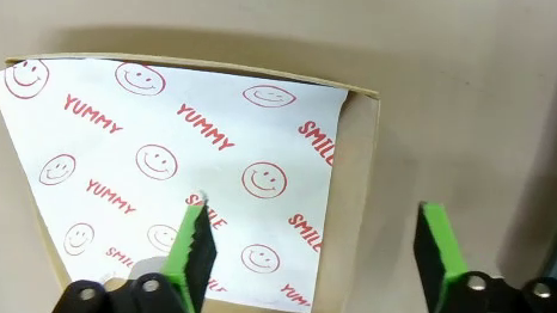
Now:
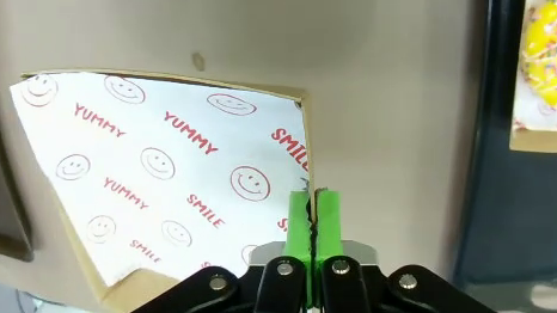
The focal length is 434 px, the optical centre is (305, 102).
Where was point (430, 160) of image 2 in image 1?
[514, 73]
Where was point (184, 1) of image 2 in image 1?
out of view
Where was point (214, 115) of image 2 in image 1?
moved
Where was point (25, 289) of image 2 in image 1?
out of view
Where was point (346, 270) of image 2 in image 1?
on the gripper
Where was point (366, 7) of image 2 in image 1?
out of view
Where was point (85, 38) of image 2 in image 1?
out of view
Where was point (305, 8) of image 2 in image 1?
out of view
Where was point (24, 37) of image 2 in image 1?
out of view
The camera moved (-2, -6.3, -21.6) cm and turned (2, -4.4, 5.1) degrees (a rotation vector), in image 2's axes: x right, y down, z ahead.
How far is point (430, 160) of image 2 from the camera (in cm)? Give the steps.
Same point in image 1: (514, 73)
Lens distortion: too large to triangulate
Depth ≈ 35.7 cm
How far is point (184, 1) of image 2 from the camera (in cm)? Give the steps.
Same point in image 1: out of view, so can't triangulate
Depth ≈ 33.6 cm
